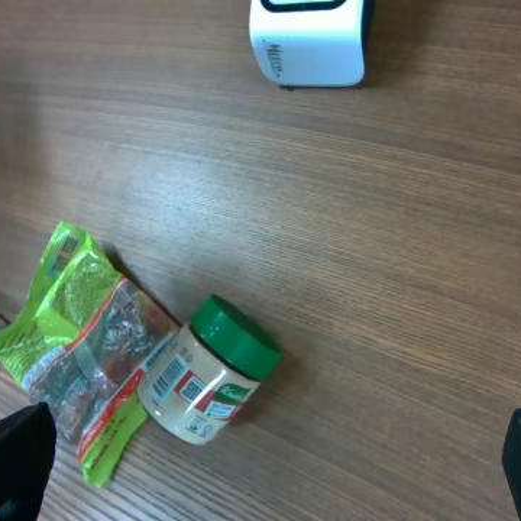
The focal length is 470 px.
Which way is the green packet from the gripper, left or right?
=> left
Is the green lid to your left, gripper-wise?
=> Yes
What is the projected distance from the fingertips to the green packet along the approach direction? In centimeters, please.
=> 24.5
